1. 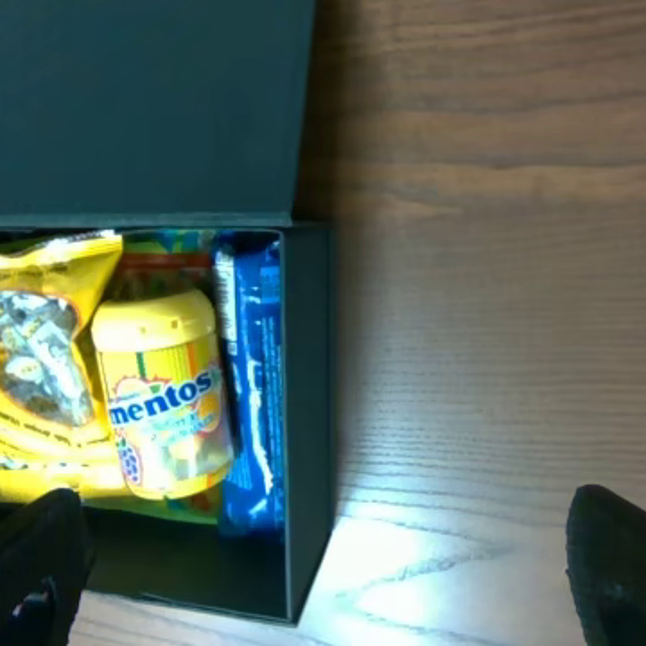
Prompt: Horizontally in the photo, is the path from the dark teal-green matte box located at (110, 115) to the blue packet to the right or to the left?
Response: Right

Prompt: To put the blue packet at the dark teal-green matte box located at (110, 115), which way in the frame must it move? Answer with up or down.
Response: Up

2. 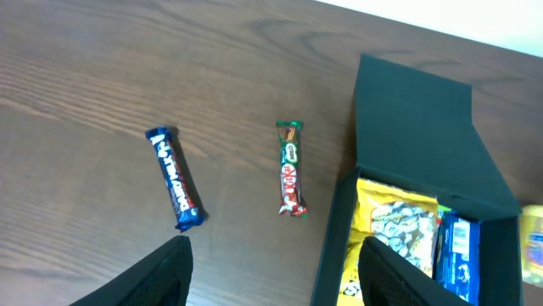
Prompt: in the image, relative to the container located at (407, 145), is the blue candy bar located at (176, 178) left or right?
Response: Left

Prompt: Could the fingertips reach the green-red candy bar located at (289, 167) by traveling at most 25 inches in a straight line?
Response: Yes

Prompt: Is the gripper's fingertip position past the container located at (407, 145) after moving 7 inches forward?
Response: No

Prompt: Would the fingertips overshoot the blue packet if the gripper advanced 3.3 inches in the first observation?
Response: No

